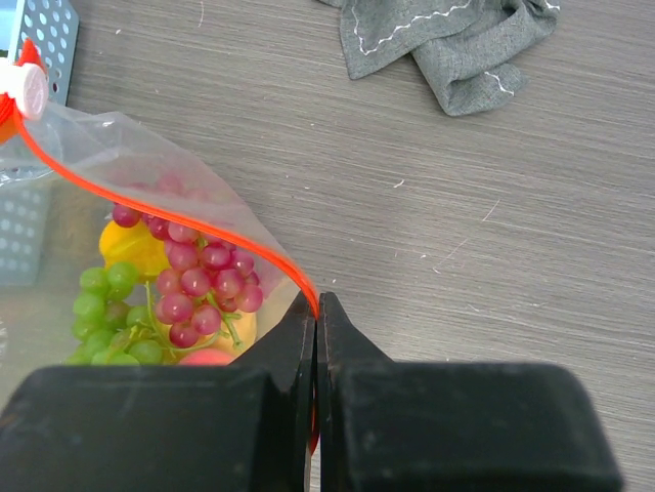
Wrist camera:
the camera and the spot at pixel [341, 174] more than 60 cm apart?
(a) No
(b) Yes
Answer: (a) No
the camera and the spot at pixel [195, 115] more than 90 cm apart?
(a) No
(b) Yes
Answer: (a) No
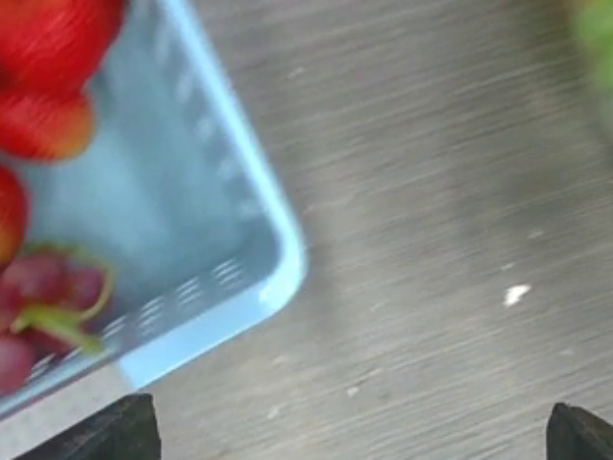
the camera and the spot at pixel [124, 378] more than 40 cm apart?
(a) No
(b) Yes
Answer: (a) No
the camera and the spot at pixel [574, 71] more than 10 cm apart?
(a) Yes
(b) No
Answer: (a) Yes
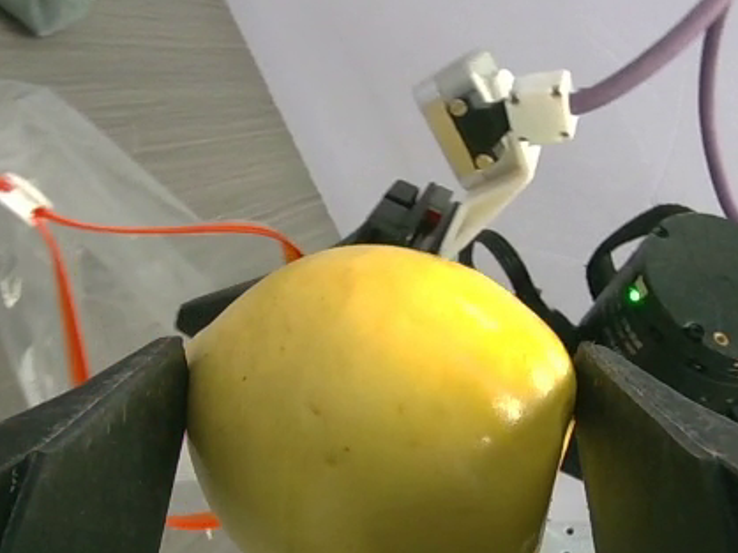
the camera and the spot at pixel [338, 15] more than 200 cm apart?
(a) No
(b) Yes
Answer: (a) No
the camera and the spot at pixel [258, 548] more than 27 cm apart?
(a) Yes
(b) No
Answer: (b) No
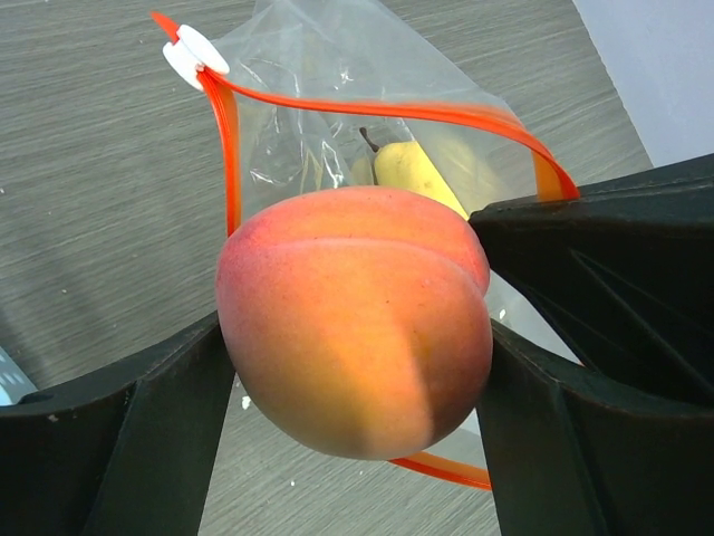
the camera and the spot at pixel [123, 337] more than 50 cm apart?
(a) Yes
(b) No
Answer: (b) No
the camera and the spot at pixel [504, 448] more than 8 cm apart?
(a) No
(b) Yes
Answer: (b) Yes
